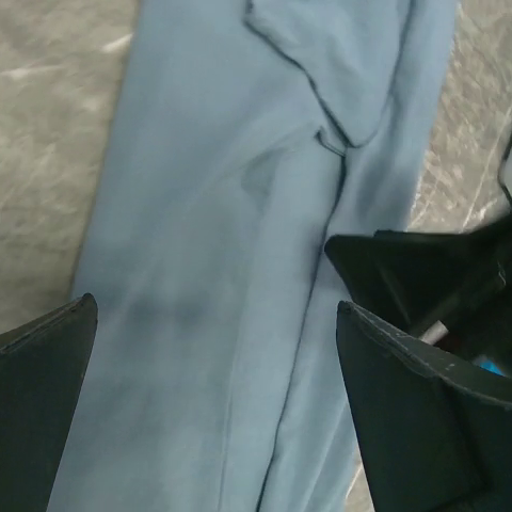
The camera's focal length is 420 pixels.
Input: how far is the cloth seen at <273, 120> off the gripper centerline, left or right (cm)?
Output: 3.0 cm right, approximately.
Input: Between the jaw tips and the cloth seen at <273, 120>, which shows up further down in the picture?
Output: The jaw tips are further down in the picture.
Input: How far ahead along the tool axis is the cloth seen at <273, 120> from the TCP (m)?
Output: 0.146 m or so.
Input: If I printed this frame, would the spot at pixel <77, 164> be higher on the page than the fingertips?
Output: Yes.
